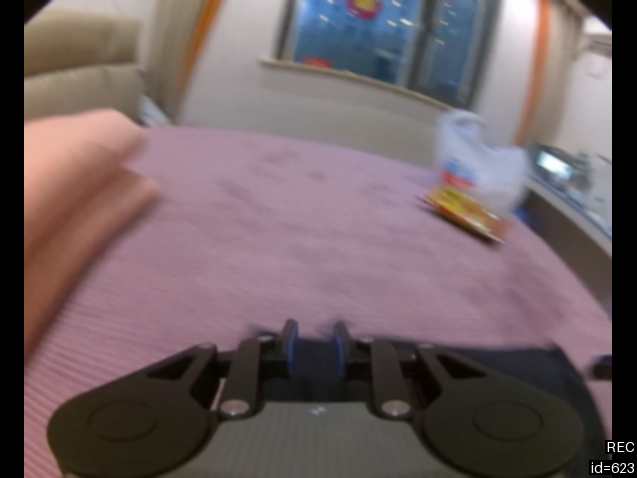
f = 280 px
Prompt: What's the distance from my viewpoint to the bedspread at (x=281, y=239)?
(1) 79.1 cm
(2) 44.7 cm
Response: (2) 44.7 cm

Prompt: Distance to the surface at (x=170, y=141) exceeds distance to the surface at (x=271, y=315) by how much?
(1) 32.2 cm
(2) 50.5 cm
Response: (2) 50.5 cm

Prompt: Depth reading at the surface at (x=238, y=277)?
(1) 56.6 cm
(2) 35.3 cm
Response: (2) 35.3 cm

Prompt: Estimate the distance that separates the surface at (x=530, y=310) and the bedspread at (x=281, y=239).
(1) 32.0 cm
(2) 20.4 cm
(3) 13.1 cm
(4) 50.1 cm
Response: (4) 50.1 cm

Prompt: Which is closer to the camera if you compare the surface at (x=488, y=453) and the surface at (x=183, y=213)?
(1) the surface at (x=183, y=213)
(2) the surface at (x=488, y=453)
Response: (2) the surface at (x=488, y=453)

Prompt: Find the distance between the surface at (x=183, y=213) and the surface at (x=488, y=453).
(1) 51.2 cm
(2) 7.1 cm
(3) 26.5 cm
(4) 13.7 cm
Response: (1) 51.2 cm

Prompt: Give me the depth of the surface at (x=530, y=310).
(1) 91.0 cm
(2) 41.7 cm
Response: (2) 41.7 cm

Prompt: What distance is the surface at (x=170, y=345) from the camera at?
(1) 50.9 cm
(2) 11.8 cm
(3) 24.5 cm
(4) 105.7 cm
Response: (3) 24.5 cm

